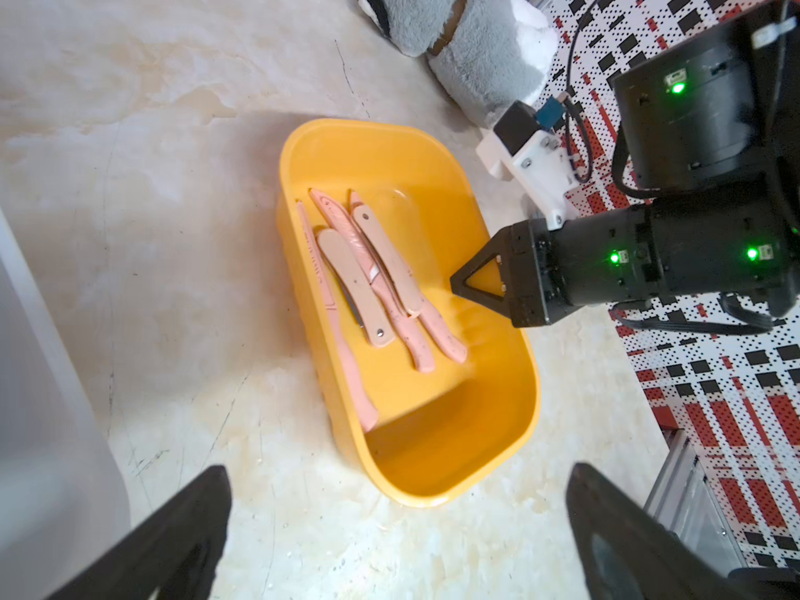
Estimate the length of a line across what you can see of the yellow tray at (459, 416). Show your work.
True size ≈ 25.5 cm
Opposite edges: (357, 121), (460, 494)
Size in pixels = √((460 - 357)² + (494 - 121)²) = 387 px
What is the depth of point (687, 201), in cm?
18.7
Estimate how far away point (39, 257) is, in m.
0.182
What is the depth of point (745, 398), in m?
0.511
